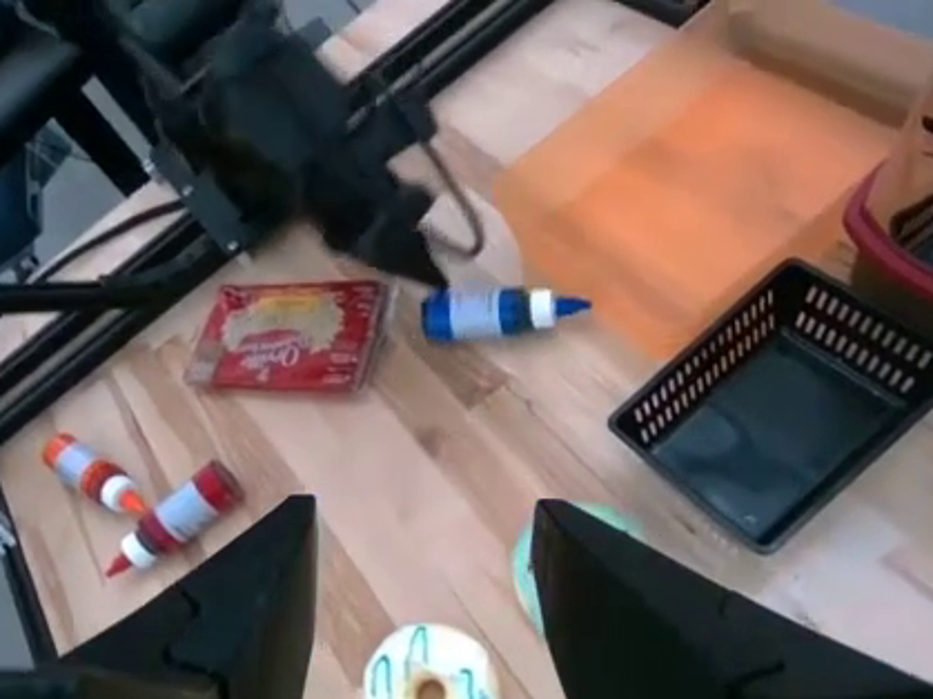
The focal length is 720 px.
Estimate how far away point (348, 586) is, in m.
0.501
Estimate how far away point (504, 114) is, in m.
0.651
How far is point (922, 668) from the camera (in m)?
0.368
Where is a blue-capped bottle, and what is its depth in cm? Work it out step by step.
Position in the image: (464, 312)
Edges: (421, 317), (584, 310)
Apparent size = √((584 − 421)² + (317 − 310)²) = 163 px
Physical size ≈ 11.6 cm
Depth = focal length × physical size / apparent size = 720 × 11.6 / 163 = 51.2 cm
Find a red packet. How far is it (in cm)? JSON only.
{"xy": [292, 332], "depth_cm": 60.5}
